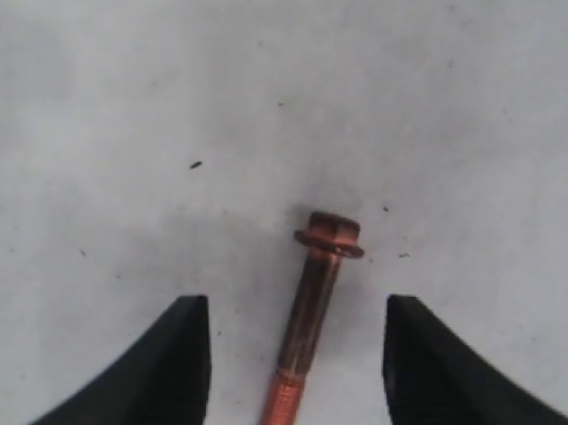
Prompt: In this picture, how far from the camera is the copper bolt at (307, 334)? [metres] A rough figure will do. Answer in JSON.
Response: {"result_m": 0.15}

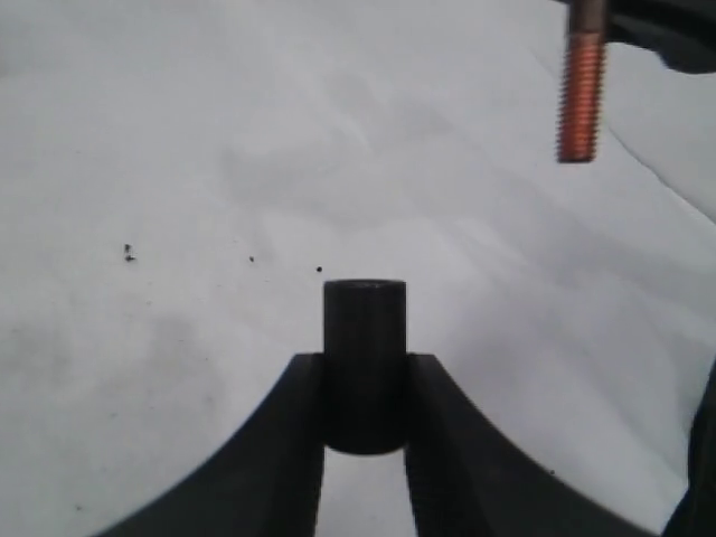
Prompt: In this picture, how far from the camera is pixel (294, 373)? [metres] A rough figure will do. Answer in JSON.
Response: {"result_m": 0.10}

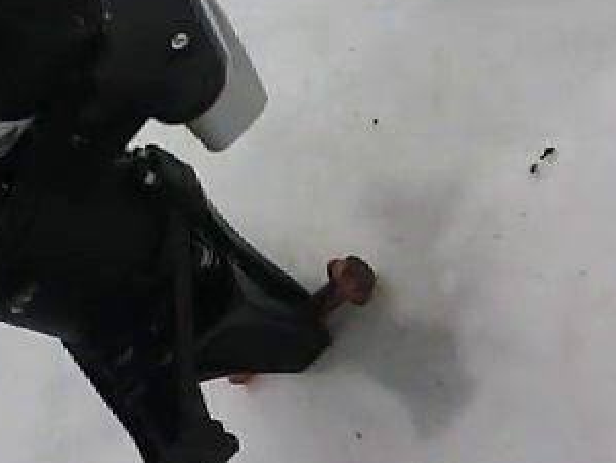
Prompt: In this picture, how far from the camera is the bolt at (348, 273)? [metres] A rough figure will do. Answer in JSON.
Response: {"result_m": 0.37}

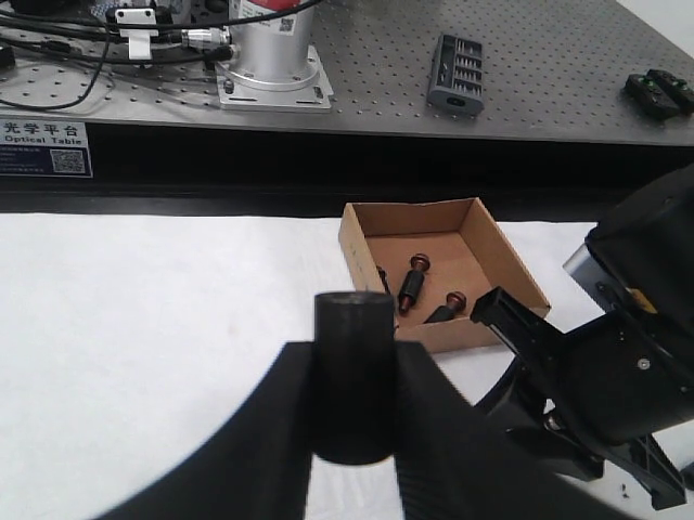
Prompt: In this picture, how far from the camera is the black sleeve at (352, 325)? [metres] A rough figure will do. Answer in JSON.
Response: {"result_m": 0.11}

